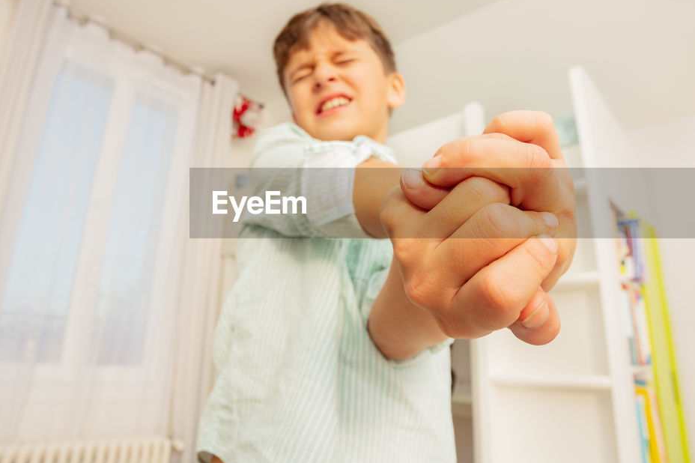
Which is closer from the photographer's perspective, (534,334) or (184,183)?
(534,334)

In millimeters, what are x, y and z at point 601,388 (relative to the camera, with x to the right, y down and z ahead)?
(514, 315, 1008)

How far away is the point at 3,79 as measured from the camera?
1.70 meters

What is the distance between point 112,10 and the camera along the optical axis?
2009 mm

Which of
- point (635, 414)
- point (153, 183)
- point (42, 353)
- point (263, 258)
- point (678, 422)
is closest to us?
point (263, 258)

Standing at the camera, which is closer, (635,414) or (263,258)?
(263,258)

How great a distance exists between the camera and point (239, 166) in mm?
2548

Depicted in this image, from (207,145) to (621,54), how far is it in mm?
1759

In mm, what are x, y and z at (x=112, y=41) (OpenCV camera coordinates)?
(-1074, -869, 2106)

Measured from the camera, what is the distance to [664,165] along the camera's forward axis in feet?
5.50

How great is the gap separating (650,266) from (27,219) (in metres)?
2.13

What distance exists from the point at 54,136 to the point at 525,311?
2049 millimetres

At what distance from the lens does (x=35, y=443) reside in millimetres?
1664

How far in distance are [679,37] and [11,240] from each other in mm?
2337

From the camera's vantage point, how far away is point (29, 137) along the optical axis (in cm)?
176

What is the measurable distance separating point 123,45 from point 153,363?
1.44 m

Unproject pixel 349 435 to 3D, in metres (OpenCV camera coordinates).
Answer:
(0.00, 0.22, 0.53)

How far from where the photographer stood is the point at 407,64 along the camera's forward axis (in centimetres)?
165

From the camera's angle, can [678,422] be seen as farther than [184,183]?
No

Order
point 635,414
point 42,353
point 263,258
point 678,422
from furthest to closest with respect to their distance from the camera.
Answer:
1. point 42,353
2. point 678,422
3. point 635,414
4. point 263,258

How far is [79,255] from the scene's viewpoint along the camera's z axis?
1.86 metres

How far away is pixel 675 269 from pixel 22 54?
2.46 metres

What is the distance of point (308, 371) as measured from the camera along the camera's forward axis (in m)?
0.52
